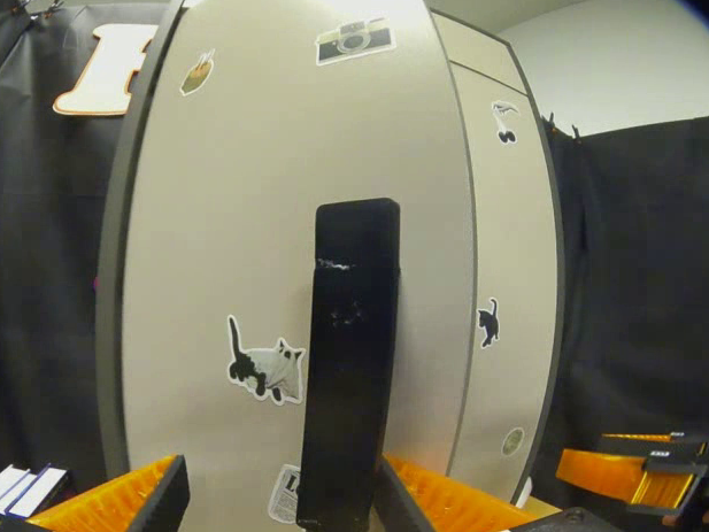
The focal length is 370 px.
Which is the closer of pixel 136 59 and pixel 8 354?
pixel 8 354

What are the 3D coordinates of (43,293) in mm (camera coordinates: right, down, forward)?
(-522, 40, 457)

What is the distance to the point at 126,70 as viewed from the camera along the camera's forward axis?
532mm

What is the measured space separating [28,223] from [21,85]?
0.369m

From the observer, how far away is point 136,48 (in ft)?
1.778

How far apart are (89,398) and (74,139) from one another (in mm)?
549

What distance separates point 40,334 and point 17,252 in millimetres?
175

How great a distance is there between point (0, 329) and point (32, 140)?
40.8cm

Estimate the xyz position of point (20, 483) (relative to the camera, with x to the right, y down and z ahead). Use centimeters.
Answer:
(-41.3, 31.4, 23.7)

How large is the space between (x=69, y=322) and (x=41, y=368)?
11.4 cm

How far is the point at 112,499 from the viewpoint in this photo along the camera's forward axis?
0.074 meters

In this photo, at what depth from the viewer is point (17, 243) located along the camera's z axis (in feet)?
1.426

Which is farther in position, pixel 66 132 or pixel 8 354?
pixel 66 132

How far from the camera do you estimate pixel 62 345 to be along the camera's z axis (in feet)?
1.533

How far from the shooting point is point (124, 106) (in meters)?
0.531

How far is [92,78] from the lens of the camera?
0.499 metres

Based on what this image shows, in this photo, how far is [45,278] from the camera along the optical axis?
46.2 centimetres

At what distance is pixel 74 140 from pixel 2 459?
2.320 feet

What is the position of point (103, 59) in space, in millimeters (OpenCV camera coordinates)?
(-469, -512, 509)

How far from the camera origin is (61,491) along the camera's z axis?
0.275 metres
